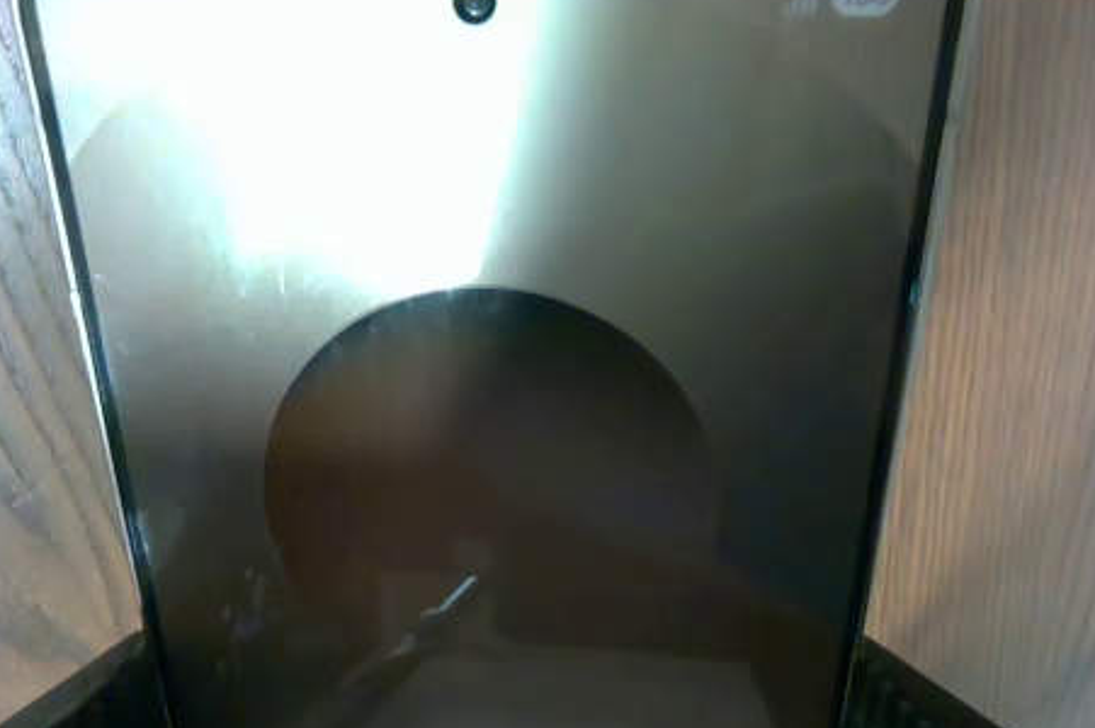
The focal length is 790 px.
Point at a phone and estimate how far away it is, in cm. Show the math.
Position in the image: (498, 209)
Opposite edges: (100, 400), (899, 400)
Span in pixels = 899 − 100 = 799 px
Real span ≈ 7.7 cm
Depth = focal length × real span / span in pixels = 790 × 7.7 / 799 = 7.6 cm
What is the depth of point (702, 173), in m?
0.068
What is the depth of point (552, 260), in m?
0.071
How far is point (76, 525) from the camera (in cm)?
21.8
